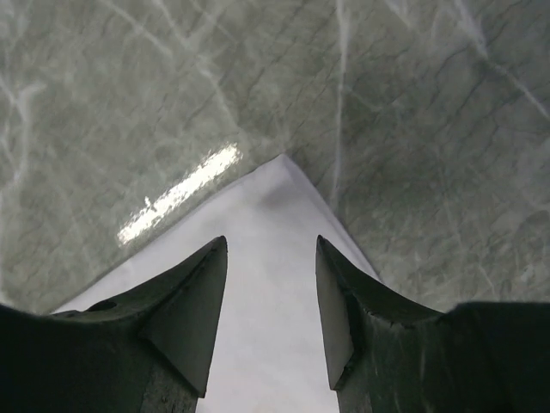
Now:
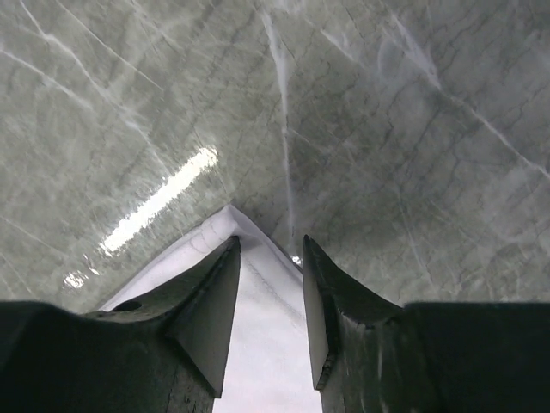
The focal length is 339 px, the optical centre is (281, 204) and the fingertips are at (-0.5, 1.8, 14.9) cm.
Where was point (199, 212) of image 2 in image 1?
[254, 158]
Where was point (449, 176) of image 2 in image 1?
[487, 141]
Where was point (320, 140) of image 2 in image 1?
[371, 98]
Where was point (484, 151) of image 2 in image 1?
[522, 118]
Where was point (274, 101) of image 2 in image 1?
[334, 60]
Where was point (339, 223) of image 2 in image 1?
[381, 178]
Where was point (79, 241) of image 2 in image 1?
[141, 178]
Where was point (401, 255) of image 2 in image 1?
[435, 214]
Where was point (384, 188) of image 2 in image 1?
[425, 148]
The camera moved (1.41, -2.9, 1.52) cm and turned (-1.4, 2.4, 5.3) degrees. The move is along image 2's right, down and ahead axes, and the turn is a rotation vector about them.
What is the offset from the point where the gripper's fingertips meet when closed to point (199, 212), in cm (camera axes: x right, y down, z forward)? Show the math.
Match in image 1: (254, 158)
Lens distortion: small
With the camera's turn undone = (254, 158) rotated by (1.4, -2.4, -5.3) degrees = (235, 153)
Parallax in y = 153 - 212 = -59 px
Pixels from centre = 153 - 204 = -51 px
Depth = (focal length × move down - pixels from centre × move ahead) / parallax = (339 × (-2.9) - (-51) × 1.52) / (-59) = (-983.1 - (-77.52)) / (-59) = -905.58 / (-59) = 15.3 cm
Right of the camera = (x - centre x) × depth / focal length = (199 - 281) × 15.3 / 339 = -3.7 cm
Down from the camera = (y - centre y) × depth / focal length = (212 - 204) × 15.3 / 339 = 0.4 cm
Offset = (right, down, depth) - fingertips = (-3.7, 0.4, 15.3) - (-0.5, 1.8, 14.9) = (-3.2, -1.4, 0.4) cm
Between the fingers? maybe
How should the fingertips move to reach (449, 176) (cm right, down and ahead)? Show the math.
Match in image 1: (487, 141)
Lens distortion: small
With the camera's turn undone = (487, 141) rotated by (1.4, -2.4, -5.3) degrees = (462, 116)
Parallax in y = 116 - 176 = -60 px
Pixels from centre = 116 - 204 = -88 px
Depth = (focal length × move down - pixels from centre × move ahead) / parallax = (339 × (-2.9) - (-88) × 1.52) / (-60) = (-983.1 - (-133.76)) / (-60) = -849.34 / (-60) = 14.2 cm
Right of the camera = (x - centre x) × depth / focal length = (449 - 281) × 14.2 / 339 = 7.0 cm
Down from the camera = (y - centre y) × depth / focal length = (176 - 204) × 14.2 / 339 = -1.2 cm
Offset = (right, down, depth) - fingertips = (7.0, -1.2, 14.2) - (-0.5, 1.8, 14.9) = (7.5, -3.0, -0.7) cm
Between the fingers? no
